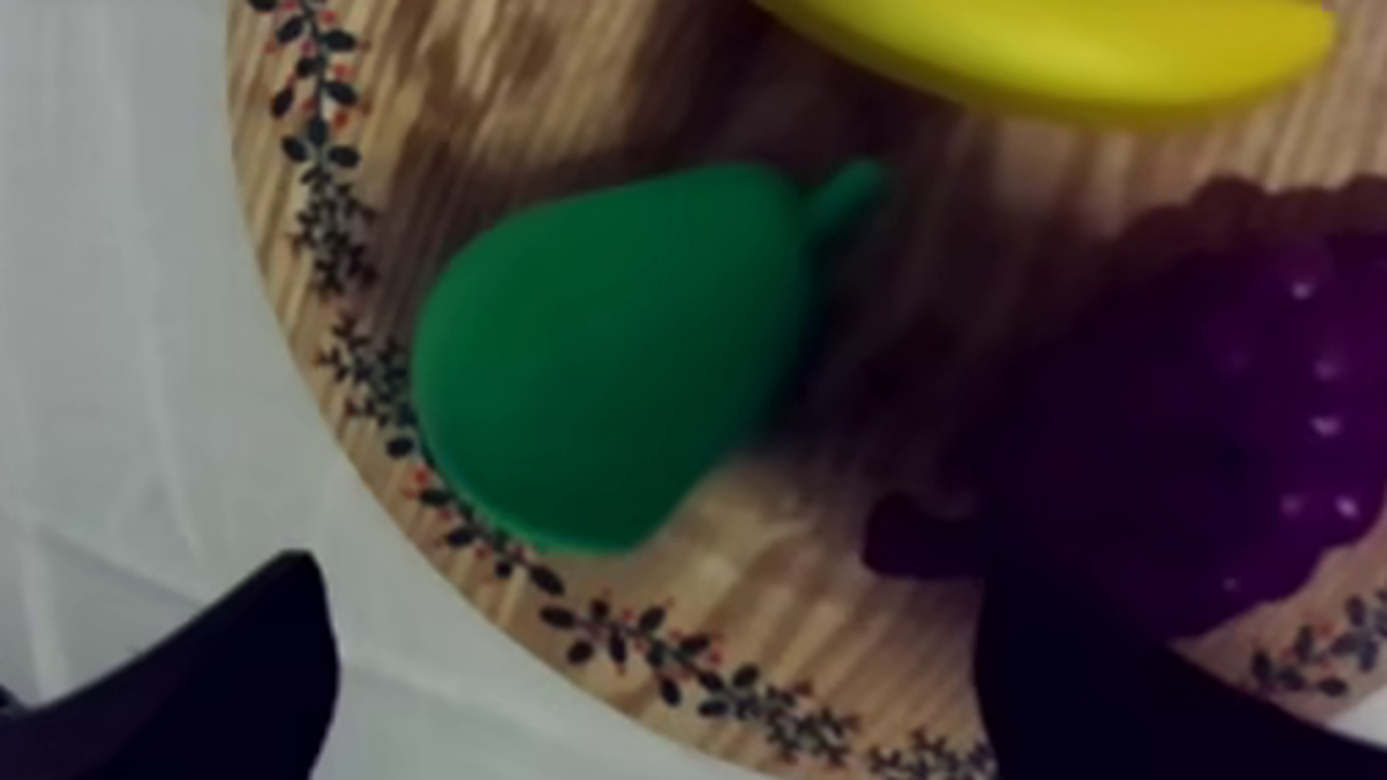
(1) What gripper opening do I need for the pear near (611, 355) (mm)? Digits only.
Solution: 52
(2) what length is the pear near (611, 355)
[mm] Digits only.
Solution: 78
(3) Work out how far the grapes near (1306, 383) is from the camera's viewpoint. [mm] Digits only.
Solution: 144
